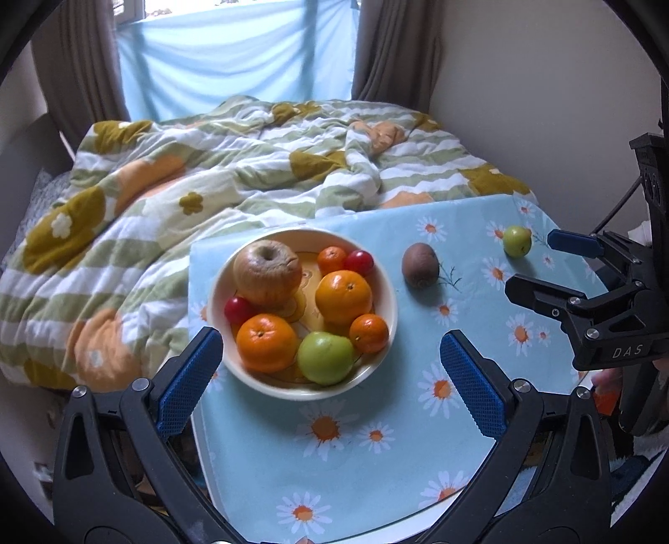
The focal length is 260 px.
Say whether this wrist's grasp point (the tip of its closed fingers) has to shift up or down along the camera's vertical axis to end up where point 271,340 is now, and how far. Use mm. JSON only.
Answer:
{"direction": "down", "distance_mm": 38}

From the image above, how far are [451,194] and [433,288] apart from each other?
0.455m

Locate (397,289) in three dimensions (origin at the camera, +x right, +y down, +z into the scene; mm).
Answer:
(79, 41, 312)

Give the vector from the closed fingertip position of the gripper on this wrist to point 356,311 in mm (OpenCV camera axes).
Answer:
(22, 17, 111)

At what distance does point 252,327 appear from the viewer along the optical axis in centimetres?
21.8

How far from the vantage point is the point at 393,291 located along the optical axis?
0.881ft

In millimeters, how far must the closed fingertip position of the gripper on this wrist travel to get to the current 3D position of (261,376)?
137

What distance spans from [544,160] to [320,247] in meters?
0.971

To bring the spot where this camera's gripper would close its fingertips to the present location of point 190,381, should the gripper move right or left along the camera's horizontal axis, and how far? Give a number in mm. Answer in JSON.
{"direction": "left", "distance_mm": 52}

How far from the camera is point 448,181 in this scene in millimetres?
702

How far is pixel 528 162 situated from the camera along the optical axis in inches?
30.30

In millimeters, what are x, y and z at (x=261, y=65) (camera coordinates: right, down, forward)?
(-378, -1001, 1045)

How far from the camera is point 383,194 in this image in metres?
0.703

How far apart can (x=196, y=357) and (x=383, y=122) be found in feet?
3.493

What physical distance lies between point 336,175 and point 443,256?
373mm

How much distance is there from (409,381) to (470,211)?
1.067 ft

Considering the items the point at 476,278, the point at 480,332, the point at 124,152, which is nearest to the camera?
the point at 480,332

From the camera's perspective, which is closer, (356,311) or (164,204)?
(356,311)

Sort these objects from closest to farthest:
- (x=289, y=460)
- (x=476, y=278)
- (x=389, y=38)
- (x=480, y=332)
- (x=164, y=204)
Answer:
(x=289, y=460)
(x=480, y=332)
(x=476, y=278)
(x=164, y=204)
(x=389, y=38)

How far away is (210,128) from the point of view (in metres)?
0.724

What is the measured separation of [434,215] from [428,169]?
19.32 inches

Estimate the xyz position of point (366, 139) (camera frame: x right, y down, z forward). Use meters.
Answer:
(0.107, -0.379, 0.781)

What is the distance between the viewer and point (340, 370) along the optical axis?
20.5 cm

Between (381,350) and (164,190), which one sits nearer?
(381,350)

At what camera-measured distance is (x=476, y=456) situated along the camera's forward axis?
0.602 feet

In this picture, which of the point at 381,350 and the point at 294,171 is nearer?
the point at 381,350

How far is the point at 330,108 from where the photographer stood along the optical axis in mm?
1011
